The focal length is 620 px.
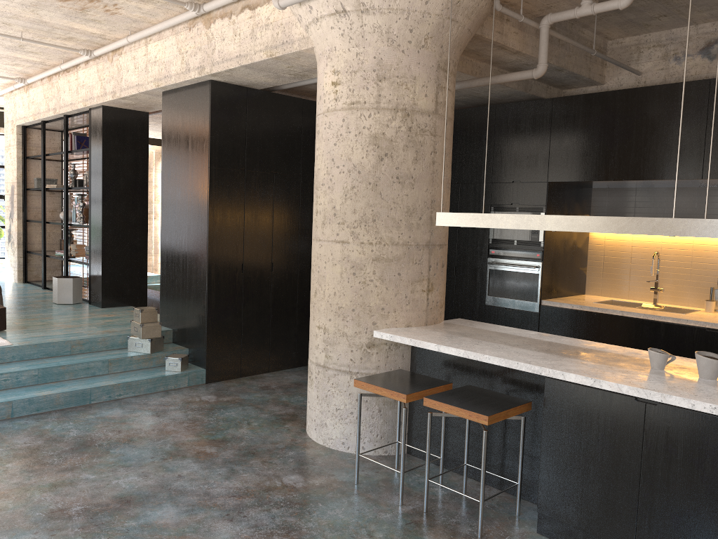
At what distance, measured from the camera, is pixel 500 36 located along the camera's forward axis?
5.49 m

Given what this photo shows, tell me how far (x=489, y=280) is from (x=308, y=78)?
2915mm

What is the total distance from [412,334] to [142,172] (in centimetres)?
539

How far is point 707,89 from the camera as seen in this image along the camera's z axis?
17.4 ft

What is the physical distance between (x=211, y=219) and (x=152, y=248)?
9419 millimetres

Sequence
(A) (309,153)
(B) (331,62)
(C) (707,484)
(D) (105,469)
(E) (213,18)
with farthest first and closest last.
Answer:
(A) (309,153) → (E) (213,18) → (B) (331,62) → (D) (105,469) → (C) (707,484)

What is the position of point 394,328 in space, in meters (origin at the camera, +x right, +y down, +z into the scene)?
(0.25, 0.43, 4.46)

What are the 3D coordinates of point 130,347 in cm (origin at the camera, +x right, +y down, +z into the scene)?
(-231, 78, 629)

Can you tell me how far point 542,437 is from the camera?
3.45 metres

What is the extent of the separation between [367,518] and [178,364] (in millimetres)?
3176

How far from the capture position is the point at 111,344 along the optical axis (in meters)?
6.30

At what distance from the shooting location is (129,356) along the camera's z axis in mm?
6086

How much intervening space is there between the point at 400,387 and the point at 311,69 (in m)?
3.05

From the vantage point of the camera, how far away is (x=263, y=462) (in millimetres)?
4359

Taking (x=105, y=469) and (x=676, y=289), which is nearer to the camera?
(x=105, y=469)

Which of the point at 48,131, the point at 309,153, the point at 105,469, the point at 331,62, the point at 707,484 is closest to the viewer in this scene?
the point at 707,484

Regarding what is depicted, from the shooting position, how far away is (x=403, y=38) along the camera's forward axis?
14.2 ft

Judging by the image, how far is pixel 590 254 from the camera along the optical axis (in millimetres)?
7122

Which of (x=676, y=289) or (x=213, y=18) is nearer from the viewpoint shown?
(x=213, y=18)

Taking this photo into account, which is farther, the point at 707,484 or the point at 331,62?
the point at 331,62

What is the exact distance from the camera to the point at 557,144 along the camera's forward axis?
6282mm

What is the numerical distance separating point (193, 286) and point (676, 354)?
4.65 m

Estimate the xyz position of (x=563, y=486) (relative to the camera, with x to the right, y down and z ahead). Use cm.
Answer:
(111, 118, 337)
